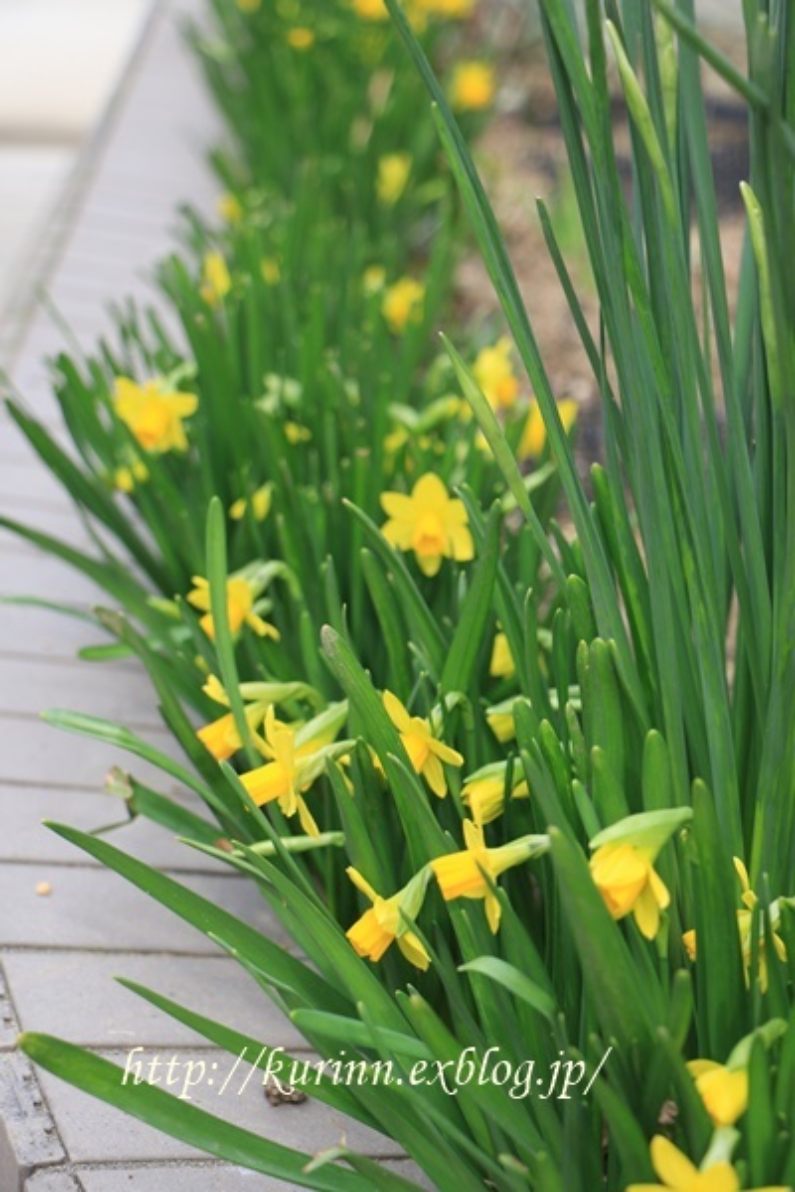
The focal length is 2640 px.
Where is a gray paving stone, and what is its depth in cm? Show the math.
Position in the image: (229, 1105)
Endpoints: (50, 1105), (392, 1145)
Apparent span = √((392 - 50)² + (1145 - 1105)²) = 344 px
Physical span ≈ 15.0 cm
Distance = focal length · physical span / apparent span = 2640 · 15.0 / 344 = 115.1 cm
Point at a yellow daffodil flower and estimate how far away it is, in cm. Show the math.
Position in the image: (746, 930)
Endpoints: (736, 857), (764, 992)
Apparent span = √((764 - 736)² + (992 - 857)²) = 138 px
Physical span ≈ 5.5 cm
Distance = focal length · physical span / apparent span = 2640 · 5.5 / 138 = 105.2 cm
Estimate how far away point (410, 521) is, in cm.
133.5
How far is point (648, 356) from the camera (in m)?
1.045
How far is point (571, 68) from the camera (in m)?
1.023
